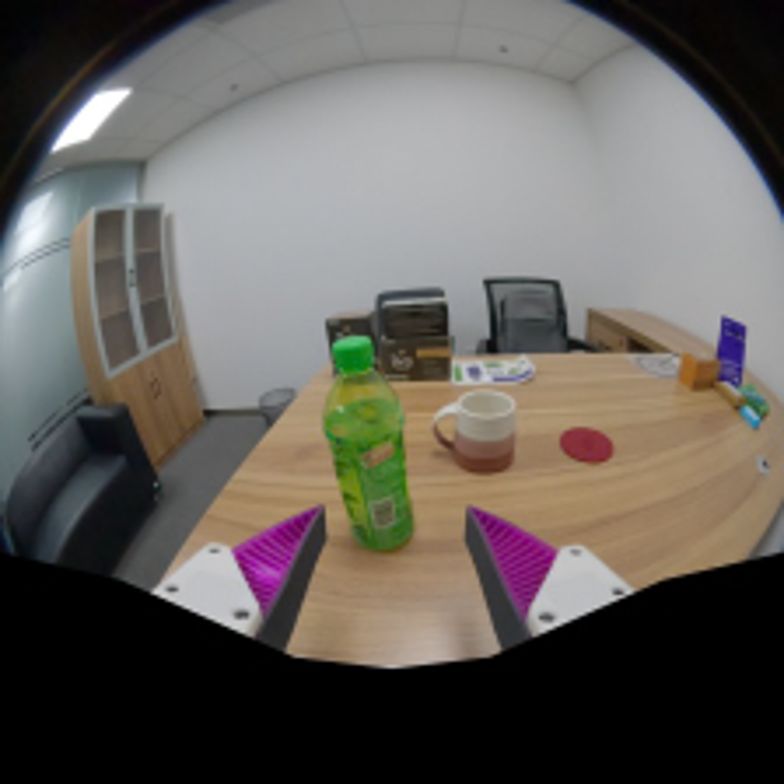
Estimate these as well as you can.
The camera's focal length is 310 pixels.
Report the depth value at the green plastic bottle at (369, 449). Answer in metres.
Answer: Close to 0.212 m.
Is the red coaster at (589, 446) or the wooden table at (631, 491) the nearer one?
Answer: The wooden table, by the look of it.
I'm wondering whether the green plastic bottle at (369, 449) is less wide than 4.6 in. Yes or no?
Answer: yes
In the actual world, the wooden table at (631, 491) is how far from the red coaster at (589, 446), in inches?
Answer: It comes to 4.1 in.
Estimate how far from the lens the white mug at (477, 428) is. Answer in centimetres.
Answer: Roughly 33.4 cm.
